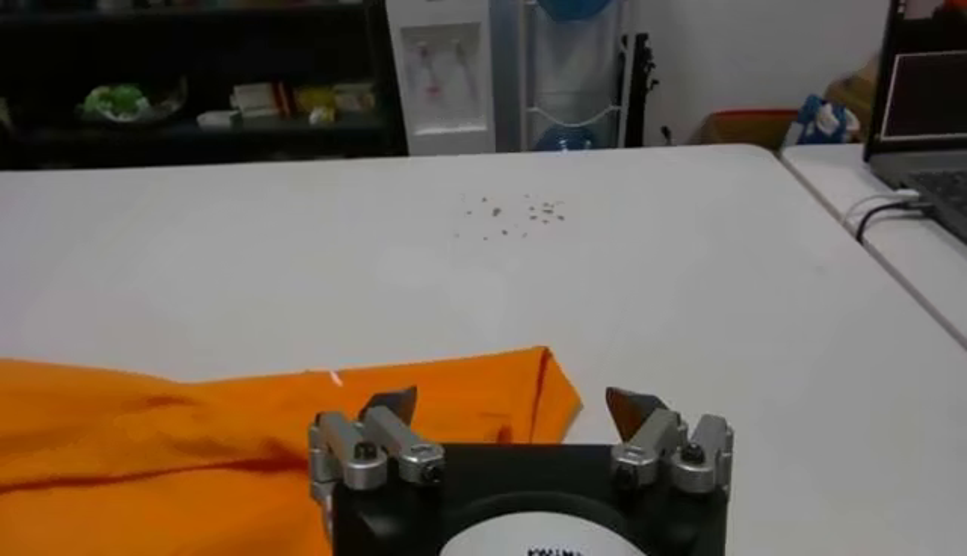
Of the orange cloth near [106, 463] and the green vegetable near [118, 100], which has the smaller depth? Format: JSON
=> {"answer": "orange cloth"}
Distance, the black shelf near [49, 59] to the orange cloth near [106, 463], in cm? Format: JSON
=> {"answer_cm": 233}
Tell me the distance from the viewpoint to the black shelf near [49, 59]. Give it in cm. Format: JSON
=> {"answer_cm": 188}
